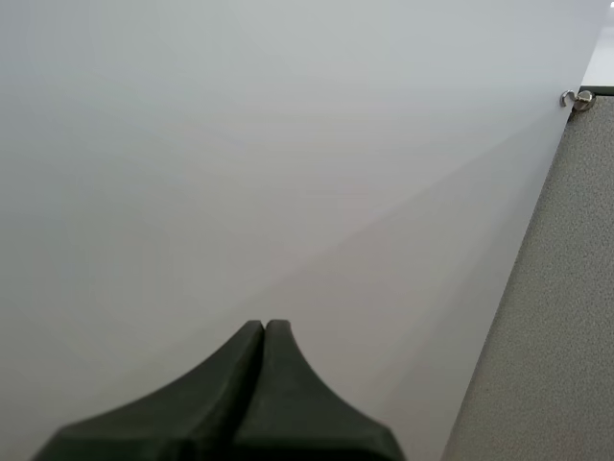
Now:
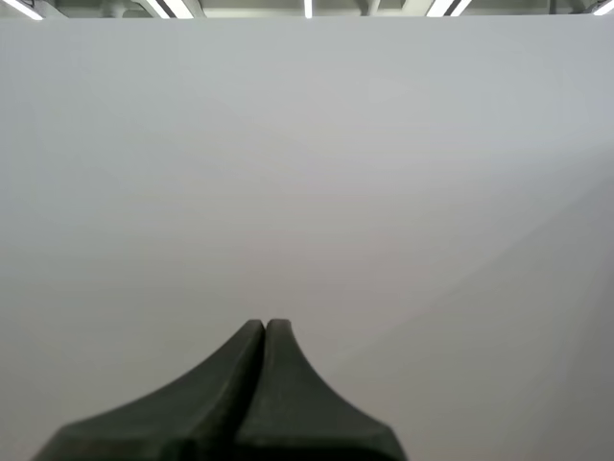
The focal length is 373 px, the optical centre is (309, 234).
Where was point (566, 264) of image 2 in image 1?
[457, 231]
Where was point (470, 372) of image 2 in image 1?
[339, 339]
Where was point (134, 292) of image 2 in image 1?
out of view
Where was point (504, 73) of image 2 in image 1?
out of view
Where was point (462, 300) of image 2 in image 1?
[341, 266]
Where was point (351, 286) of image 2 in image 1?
[201, 247]
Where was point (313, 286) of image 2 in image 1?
[145, 245]
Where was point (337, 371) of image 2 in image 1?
[181, 345]
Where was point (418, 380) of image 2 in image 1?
hidden
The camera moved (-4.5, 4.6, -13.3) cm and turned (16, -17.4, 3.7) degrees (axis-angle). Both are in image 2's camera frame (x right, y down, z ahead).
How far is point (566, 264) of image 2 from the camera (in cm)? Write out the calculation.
Match in image 1: (457, 231)
Lens distortion: small
Without the rotation = (457, 231) rotated by (-16, 17.4, -3.7) degrees = (625, 332)
Disparity in y = 332 - 264 = 68 px
Pixels from centre = 332 - 234 = 98 px
Depth = (focal length × move down - pixels from centre × move ahead) / disparity = (373 × 4.6 - 98 × (-13.3)) / 68 = (1715.8 - (-1303.4)) / 68 = 3019.2 / 68 = 44.4 cm
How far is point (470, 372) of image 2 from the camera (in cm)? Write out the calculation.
Match in image 1: (339, 339)
Lens distortion: small
Without the rotation = (339, 339) rotated by (-16, 17.4, -3.7) degrees = (486, 474)
Disparity in y = 474 - 372 = 102 px
Pixels from centre = 474 - 234 = 240 px
Depth = (focal length × move down - pixels from centre × move ahead) / disparity = (373 × 4.6 - 240 × (-13.3)) / 102 = (1715.8 - (-3192)) / 102 = 4907.8 / 102 = 48.1 cm
